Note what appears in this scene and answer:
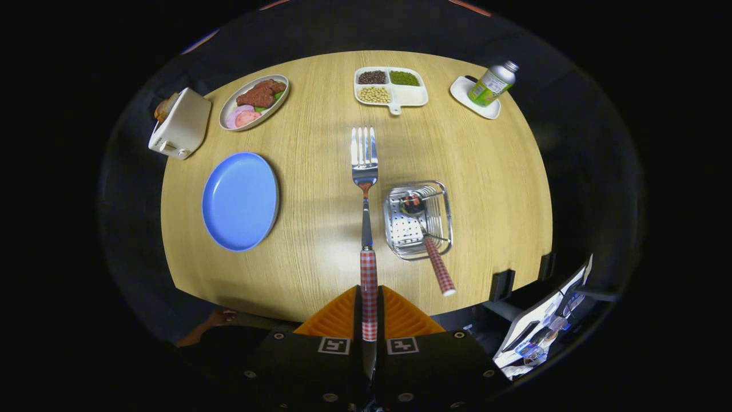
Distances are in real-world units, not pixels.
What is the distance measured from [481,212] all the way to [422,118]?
0.770ft

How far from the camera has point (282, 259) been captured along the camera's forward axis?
0.994 ft

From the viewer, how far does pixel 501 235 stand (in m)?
0.300

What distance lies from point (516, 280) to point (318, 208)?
0.451 metres

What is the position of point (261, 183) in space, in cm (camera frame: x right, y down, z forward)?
(-19.8, -6.2, 29.8)

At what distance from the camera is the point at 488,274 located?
0.981 feet

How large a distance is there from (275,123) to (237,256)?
327mm

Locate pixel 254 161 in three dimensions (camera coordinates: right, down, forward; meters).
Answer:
(-0.219, -0.113, 0.294)

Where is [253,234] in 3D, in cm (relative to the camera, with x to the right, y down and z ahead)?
(-21.4, 4.5, 29.3)

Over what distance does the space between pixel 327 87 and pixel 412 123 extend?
0.217 m

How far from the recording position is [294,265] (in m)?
0.303

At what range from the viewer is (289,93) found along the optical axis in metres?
0.320

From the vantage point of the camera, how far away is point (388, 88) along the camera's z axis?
12.06 inches

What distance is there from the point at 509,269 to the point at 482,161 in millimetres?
263

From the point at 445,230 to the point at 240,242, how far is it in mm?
375

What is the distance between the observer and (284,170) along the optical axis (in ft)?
1.012

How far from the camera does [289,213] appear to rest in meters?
0.305

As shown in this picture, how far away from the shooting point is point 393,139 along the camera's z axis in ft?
1.017
